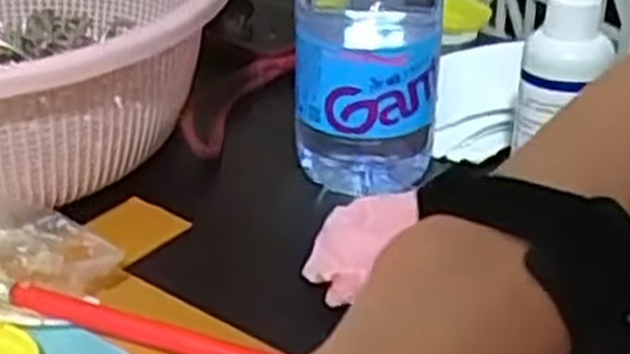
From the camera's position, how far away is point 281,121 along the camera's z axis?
1.804ft

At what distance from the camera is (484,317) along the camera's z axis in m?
0.256

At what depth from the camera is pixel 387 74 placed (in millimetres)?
460

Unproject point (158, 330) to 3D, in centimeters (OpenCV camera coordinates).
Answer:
(-6.3, 6.2, 37.9)

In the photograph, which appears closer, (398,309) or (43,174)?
(398,309)

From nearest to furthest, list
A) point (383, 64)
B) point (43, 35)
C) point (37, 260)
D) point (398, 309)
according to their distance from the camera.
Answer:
point (398, 309) < point (37, 260) < point (383, 64) < point (43, 35)

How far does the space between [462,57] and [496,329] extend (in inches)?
12.13

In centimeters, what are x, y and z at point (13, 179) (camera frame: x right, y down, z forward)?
(-13.9, 0.1, 42.8)

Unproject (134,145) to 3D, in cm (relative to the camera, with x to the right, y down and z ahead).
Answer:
(-9.2, -1.6, 48.0)

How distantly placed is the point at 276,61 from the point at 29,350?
0.937ft

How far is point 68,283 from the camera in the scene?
1.339ft

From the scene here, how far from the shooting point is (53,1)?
0.628 m

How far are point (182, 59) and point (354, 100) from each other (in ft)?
0.297

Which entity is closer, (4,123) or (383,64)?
(4,123)

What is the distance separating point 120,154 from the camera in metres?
0.477

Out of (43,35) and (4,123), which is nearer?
(4,123)

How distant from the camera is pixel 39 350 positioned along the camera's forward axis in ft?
1.242

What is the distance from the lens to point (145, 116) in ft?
1.558

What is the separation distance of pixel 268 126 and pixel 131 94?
113 mm

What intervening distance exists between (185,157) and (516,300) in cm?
28.7

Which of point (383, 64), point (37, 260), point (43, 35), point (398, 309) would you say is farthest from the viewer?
point (43, 35)

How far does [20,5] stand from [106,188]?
20.6cm

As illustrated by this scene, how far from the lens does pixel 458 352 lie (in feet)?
0.813
